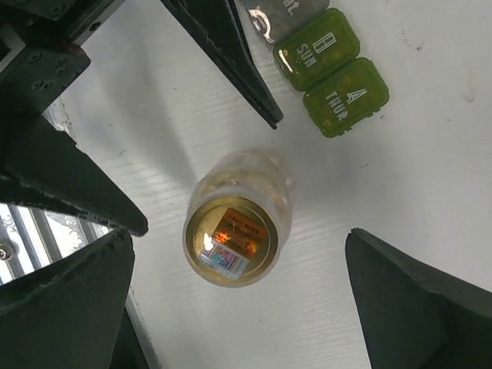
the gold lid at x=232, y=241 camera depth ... 0.16m
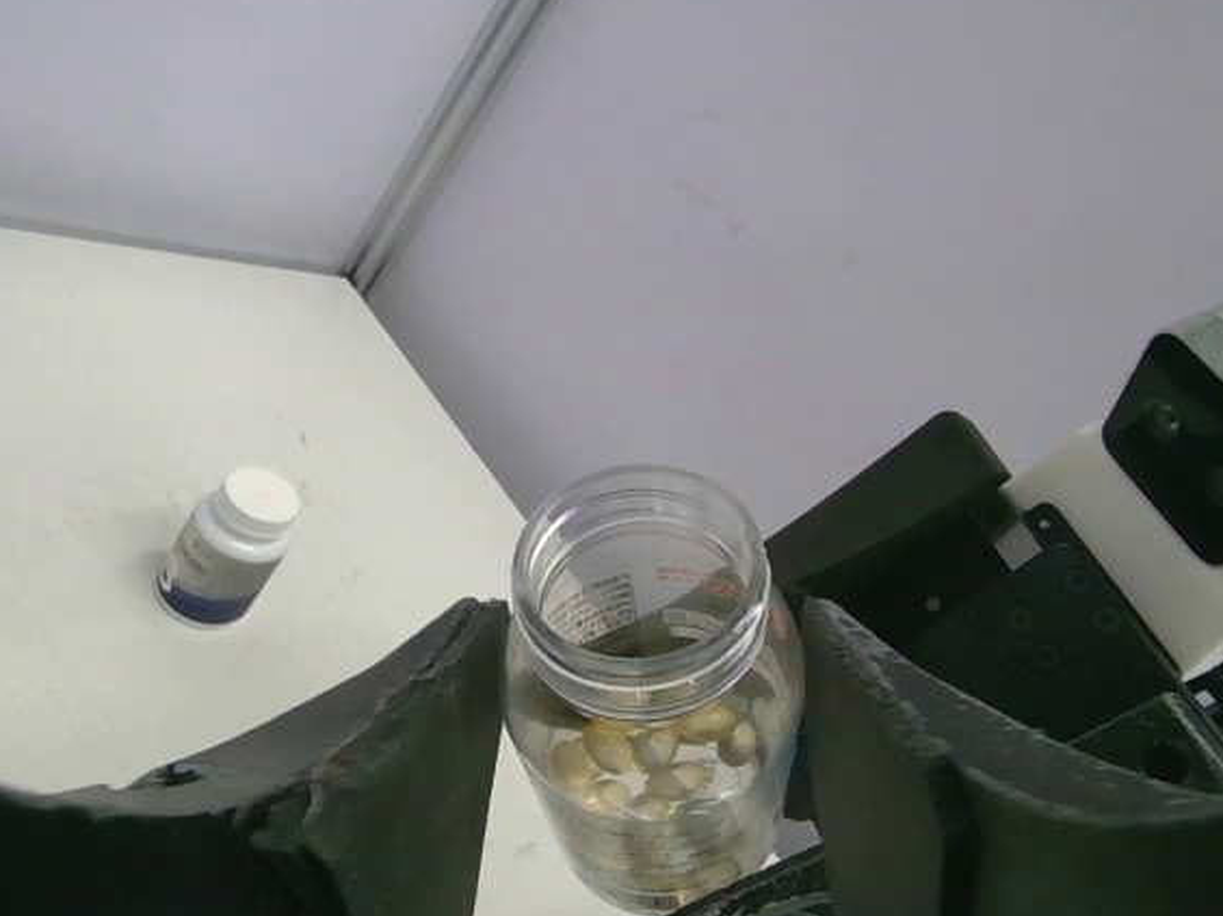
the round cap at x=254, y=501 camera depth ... 0.43m
